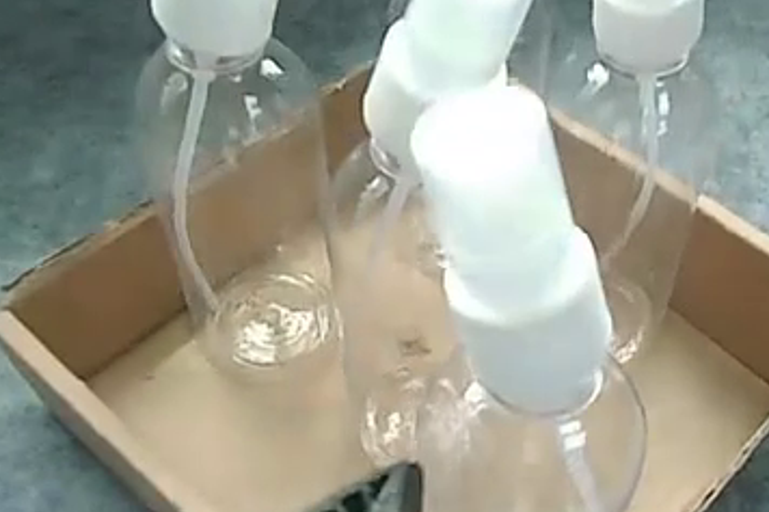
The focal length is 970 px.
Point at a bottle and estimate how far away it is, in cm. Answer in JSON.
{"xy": [232, 135], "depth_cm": 21.3}
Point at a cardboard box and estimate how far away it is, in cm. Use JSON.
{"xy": [227, 459], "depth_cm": 25.6}
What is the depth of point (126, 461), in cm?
21.3
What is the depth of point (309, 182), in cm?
23.2
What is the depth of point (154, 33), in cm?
36.0
